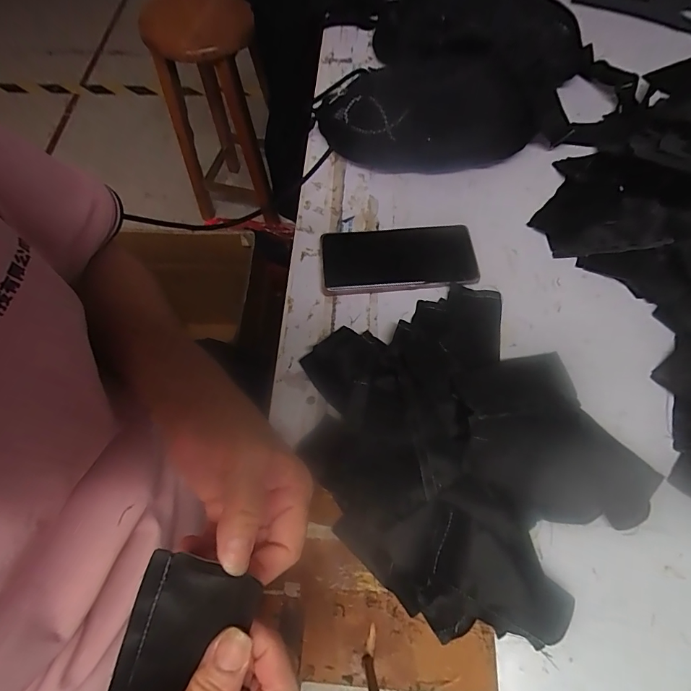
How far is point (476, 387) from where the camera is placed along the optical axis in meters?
0.33

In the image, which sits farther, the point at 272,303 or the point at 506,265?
the point at 272,303

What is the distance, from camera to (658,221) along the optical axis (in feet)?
1.40

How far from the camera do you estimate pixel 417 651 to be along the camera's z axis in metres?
0.28

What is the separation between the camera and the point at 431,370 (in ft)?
1.15

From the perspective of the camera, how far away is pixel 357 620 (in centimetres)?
29.1

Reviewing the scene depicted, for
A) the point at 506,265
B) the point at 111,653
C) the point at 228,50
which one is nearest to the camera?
the point at 111,653

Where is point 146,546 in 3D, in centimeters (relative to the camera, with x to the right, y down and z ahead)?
(-13.3, 13.5, 27.0)

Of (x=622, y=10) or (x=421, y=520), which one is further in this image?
(x=622, y=10)

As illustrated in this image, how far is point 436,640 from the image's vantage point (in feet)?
0.94

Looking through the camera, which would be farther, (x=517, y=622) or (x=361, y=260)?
(x=361, y=260)

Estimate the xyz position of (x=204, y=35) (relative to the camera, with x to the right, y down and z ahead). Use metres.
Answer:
(-0.344, -0.759, 0.990)

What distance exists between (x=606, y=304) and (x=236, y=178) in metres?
1.57

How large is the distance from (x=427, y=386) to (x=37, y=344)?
268 millimetres

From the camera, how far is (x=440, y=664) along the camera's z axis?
28.0 centimetres

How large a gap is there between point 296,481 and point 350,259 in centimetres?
26.4

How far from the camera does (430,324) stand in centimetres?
38.6

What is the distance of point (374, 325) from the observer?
0.41m

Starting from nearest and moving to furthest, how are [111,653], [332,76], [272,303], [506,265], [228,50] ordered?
1. [111,653]
2. [506,265]
3. [332,76]
4. [228,50]
5. [272,303]

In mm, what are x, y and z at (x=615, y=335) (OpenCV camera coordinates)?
(263, -10, 393)

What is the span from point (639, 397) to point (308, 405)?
304 mm

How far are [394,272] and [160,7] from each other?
103.0 centimetres

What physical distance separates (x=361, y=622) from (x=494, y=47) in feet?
1.95
